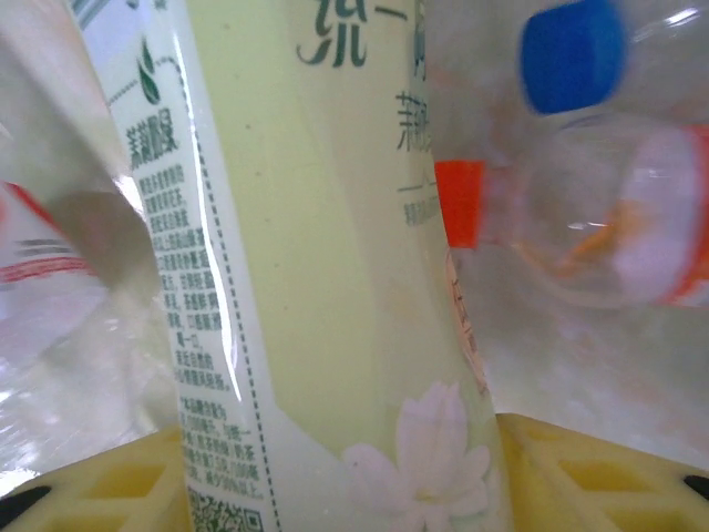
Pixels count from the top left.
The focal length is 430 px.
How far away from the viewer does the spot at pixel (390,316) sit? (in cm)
I'd say 5.8 cm.
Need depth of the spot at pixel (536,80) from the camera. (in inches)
It's roughly 5.2 in from the lens.
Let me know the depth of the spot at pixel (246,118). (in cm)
5.0 cm.
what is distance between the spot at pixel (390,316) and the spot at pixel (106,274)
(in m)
About 0.159 m apart.
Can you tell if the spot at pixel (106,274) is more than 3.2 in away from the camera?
yes
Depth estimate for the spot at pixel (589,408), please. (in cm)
The camera is 17.3 cm from the spot at pixel (589,408).
